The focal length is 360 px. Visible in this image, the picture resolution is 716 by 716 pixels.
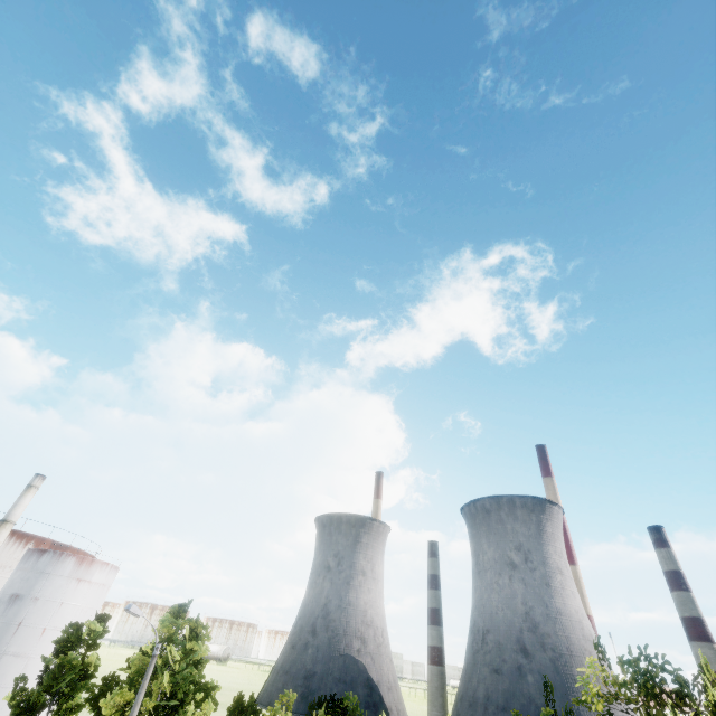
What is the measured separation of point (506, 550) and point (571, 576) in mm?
14392

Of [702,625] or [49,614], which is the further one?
[702,625]

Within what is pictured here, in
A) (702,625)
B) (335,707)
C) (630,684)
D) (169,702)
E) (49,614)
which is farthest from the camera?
(702,625)

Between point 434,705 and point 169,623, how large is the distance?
286 feet

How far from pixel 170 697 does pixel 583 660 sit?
75957 millimetres

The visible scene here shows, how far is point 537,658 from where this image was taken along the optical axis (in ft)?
211

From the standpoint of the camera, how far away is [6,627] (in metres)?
45.9

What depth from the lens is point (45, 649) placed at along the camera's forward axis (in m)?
46.6

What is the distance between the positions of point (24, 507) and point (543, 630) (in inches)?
3495

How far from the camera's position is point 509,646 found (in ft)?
222

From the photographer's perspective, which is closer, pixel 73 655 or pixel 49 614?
pixel 73 655

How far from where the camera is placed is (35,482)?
5131 centimetres

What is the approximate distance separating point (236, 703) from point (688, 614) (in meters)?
87.2

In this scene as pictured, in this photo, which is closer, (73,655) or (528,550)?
(73,655)

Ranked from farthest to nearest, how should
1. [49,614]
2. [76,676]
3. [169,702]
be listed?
[49,614]
[76,676]
[169,702]

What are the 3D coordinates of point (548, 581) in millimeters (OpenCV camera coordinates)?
(39495, 46212, 74125)

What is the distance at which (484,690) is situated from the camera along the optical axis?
64938 mm

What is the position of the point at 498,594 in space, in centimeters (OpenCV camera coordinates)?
(2949, 4969, 7519)

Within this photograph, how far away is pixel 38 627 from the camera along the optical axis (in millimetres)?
46906

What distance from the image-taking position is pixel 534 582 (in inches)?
2911

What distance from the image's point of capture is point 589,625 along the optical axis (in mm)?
71312

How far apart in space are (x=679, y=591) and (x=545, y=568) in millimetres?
22866

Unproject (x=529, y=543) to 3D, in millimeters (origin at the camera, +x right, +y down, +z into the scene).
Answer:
(37955, 40922, 79125)
